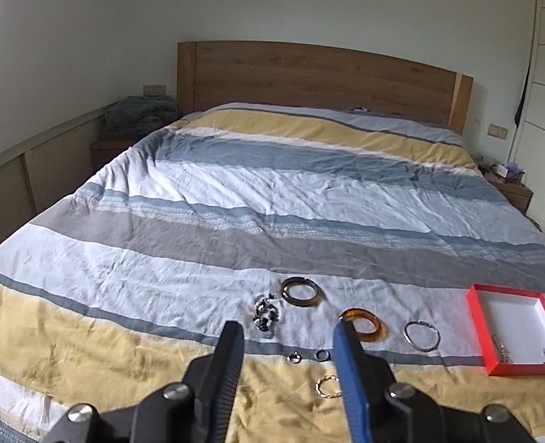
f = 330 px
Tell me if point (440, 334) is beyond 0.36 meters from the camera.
Yes
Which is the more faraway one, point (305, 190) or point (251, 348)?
Of point (305, 190) and point (251, 348), the one farther from the camera is point (305, 190).
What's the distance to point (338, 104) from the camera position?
Relative to the camera, point (338, 104) sits at a depth of 1.872 meters.
